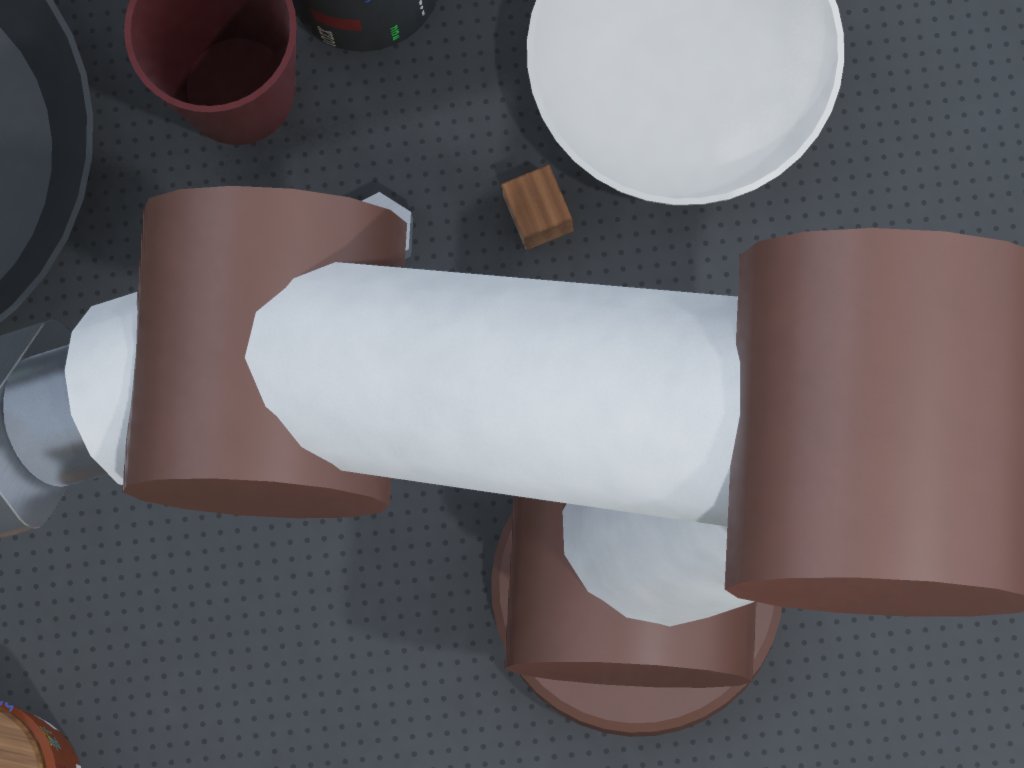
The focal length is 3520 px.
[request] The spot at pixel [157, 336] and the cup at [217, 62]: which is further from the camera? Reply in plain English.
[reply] It's the cup at [217, 62].
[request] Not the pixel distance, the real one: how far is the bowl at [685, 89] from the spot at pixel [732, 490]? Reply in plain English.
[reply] I get 0.59 meters.
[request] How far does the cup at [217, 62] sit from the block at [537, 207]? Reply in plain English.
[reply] Around 0.18 meters, point to point.
